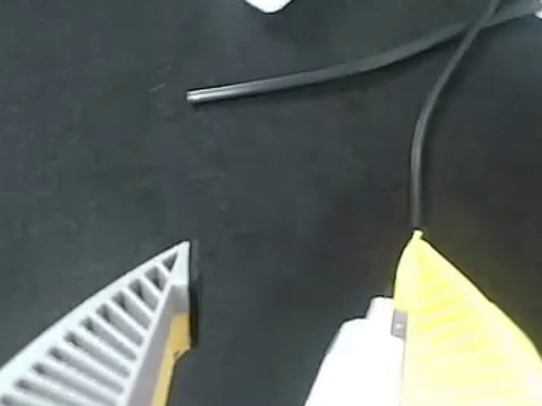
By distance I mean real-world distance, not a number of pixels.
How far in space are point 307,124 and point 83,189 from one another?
0.078 m

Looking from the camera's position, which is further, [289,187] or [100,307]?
[289,187]

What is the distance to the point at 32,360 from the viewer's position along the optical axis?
93mm

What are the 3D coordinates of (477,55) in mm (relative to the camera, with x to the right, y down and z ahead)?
(73, -53, 237)

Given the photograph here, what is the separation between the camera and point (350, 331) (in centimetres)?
20.3

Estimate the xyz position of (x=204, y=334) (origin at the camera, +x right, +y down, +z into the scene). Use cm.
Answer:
(-2.0, 4.0, 20.4)

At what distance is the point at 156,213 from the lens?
210 millimetres

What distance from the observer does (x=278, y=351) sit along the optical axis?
20.5 centimetres

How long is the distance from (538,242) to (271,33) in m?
0.113

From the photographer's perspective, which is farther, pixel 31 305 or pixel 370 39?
pixel 370 39

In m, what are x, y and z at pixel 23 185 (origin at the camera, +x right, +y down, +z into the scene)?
(-0.079, -0.005, 0.208)

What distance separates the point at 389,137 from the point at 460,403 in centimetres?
14.7

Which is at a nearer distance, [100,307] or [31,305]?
[100,307]

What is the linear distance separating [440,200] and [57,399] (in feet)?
0.528

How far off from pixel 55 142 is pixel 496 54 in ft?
0.514

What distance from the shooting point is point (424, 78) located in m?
0.232

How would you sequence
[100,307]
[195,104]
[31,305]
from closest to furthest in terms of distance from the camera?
[100,307] → [31,305] → [195,104]

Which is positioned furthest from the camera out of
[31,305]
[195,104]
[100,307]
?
[195,104]

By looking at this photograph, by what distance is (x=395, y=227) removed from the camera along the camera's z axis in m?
0.218

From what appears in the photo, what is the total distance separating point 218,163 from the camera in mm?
217

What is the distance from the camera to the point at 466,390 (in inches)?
3.49

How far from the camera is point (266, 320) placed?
0.678ft

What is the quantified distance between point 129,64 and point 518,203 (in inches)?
5.47
